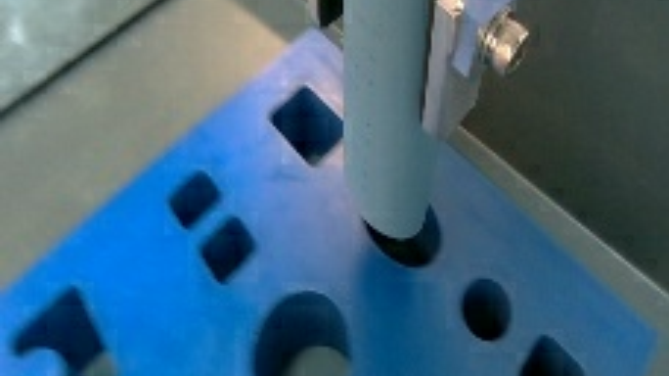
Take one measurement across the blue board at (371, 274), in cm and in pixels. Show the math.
Actual size ≈ 26.8 cm
Edges: (27, 274), (588, 274)
Apparent size = 588 − 27 = 561 px
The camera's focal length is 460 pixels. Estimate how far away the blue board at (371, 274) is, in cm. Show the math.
Distance = focal length × actual size ÷ apparent size = 460 × 26.8 ÷ 561 = 22.0 cm
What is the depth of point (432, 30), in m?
0.116
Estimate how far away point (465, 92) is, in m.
0.130
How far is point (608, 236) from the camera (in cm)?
26.9
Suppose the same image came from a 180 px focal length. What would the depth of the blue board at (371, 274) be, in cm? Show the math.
Distance = focal length × actual size ÷ apparent size = 180 × 26.8 ÷ 561 = 8.6 cm
